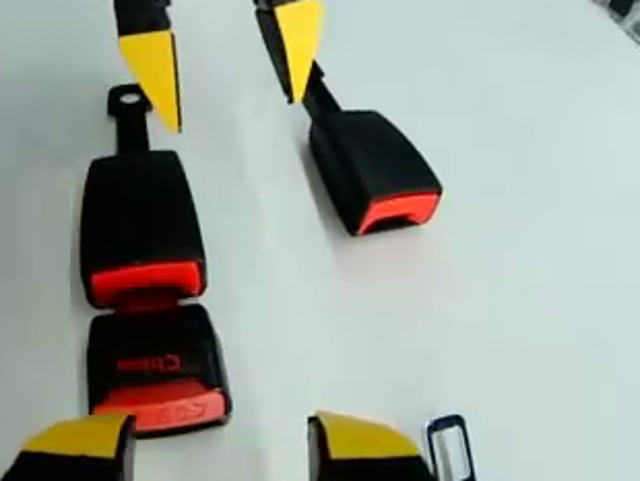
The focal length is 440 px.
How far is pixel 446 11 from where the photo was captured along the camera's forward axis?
44.3 cm

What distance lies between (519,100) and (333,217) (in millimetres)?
251

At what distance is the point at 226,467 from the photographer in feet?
0.482

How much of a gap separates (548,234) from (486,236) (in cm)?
5.8

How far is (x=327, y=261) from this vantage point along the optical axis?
21.0 cm

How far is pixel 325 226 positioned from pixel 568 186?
0.217m

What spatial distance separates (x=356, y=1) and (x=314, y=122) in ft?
0.794

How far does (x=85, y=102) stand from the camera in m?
0.233

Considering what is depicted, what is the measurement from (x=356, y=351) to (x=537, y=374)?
107 mm

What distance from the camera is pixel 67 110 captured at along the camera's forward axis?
226 mm

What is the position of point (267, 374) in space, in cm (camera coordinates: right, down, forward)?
(-2.0, 5.5, 17.2)

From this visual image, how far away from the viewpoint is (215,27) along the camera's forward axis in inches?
12.25

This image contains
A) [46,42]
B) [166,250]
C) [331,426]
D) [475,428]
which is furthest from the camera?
[46,42]

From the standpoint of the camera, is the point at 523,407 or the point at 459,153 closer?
the point at 523,407

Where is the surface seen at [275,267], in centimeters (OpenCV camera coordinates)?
(-2.0, 1.2, 20.1)

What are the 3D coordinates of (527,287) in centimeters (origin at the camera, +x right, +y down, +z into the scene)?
(12.4, 2.7, 23.5)

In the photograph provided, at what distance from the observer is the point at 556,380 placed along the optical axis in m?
0.206

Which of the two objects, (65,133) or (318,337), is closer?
(318,337)

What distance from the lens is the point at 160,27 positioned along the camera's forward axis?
14.3 cm

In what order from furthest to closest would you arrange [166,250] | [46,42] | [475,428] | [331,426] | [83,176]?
[46,42] → [83,176] → [475,428] → [166,250] → [331,426]

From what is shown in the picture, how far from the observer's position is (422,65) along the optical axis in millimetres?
345

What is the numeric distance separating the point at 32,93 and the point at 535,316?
1.115 feet

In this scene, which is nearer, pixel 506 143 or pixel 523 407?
pixel 523 407
